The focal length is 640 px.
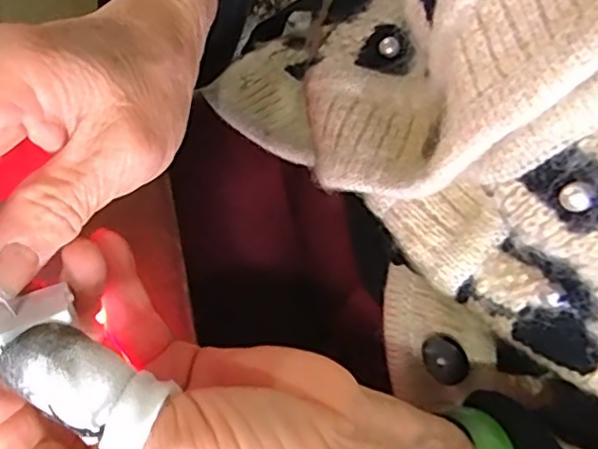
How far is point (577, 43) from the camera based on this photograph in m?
0.16

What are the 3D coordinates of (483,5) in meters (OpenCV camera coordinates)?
(0.049, -0.060, 0.183)

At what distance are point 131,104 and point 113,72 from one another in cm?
1.1

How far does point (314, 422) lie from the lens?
182 mm

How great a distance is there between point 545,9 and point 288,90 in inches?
9.12

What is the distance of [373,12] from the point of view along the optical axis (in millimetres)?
271

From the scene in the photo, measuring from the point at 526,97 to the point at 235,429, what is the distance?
0.12 meters

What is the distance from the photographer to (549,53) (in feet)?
0.55

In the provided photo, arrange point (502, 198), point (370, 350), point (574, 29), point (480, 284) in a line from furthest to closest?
1. point (370, 350)
2. point (480, 284)
3. point (502, 198)
4. point (574, 29)

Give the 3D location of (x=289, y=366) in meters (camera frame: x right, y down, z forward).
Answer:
(-0.004, 0.045, 0.204)

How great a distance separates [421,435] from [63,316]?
0.12m

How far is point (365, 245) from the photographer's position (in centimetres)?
29.9

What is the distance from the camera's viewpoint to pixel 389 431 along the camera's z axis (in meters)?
0.20

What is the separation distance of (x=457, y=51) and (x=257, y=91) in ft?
0.70

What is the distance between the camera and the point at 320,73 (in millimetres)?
263

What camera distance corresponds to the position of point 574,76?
16.5 cm

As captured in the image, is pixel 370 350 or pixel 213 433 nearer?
pixel 213 433

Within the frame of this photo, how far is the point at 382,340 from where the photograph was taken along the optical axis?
0.964 ft

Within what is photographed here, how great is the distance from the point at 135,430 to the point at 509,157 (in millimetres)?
130

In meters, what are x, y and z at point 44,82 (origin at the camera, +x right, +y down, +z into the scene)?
(-0.069, -0.039, 0.165)

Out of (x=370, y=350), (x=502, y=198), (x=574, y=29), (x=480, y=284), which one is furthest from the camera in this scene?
(x=370, y=350)

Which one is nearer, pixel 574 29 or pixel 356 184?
pixel 574 29

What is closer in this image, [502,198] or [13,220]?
[13,220]
